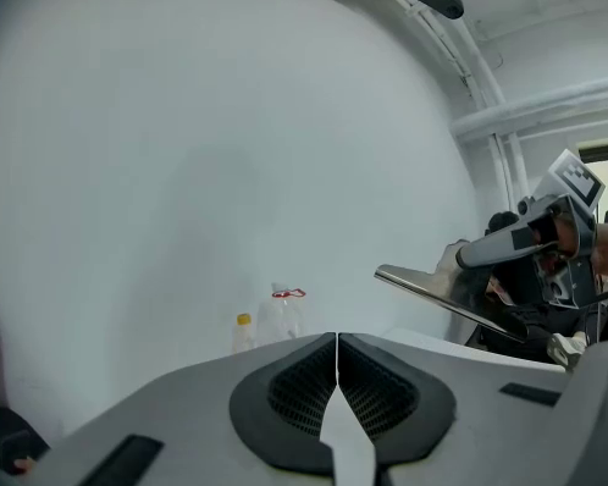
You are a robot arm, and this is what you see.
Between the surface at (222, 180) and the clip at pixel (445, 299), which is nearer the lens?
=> The clip at pixel (445, 299) is closer to the camera.
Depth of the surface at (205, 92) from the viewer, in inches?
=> Roughly 12.8 inches.
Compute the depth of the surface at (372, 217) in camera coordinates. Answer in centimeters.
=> I'd estimate 50.5 centimeters.
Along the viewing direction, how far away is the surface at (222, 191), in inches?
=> Somewhere near 14.0 inches.
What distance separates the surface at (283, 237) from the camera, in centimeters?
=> Its depth is about 41.0 centimeters.
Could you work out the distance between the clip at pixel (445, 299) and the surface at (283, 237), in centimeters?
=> Somewhere around 32.7 centimeters.
